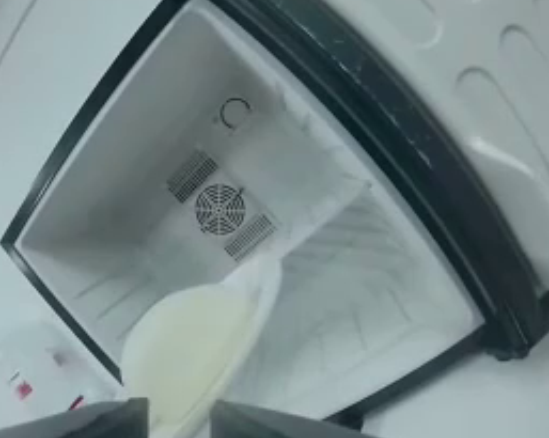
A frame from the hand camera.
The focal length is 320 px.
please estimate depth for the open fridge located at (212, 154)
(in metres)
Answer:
Approximately 0.497m.
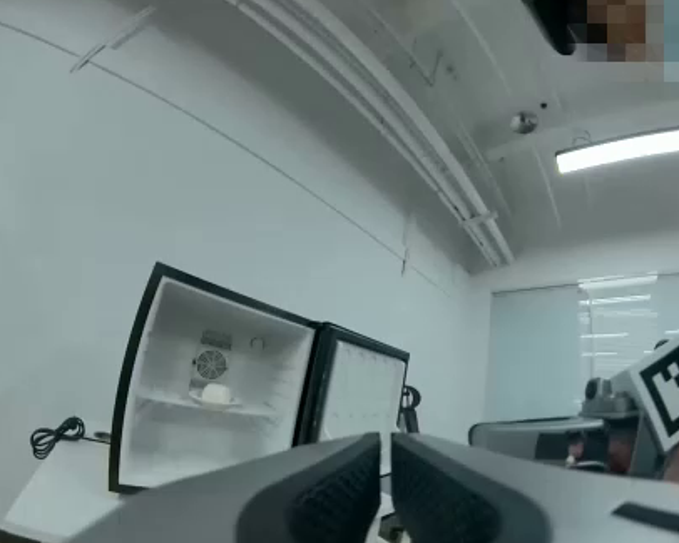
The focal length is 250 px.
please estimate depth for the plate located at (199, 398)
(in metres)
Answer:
Approximately 0.502m.
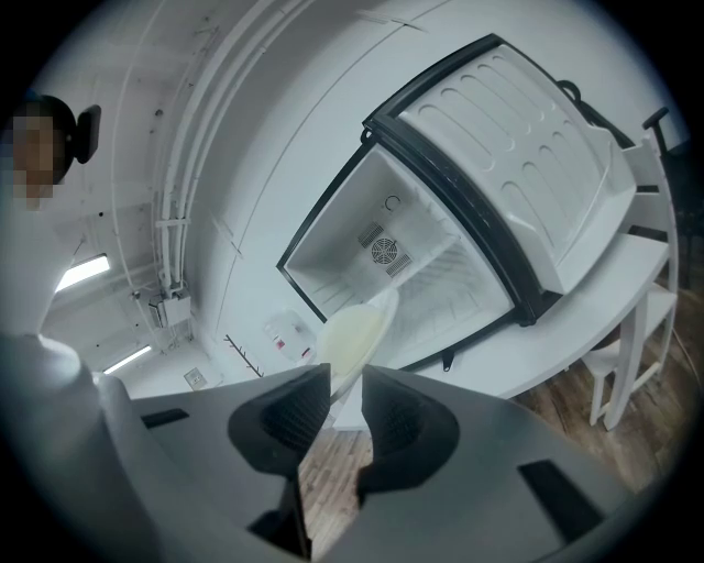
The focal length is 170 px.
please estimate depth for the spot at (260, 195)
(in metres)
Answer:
Approximately 1.194m.
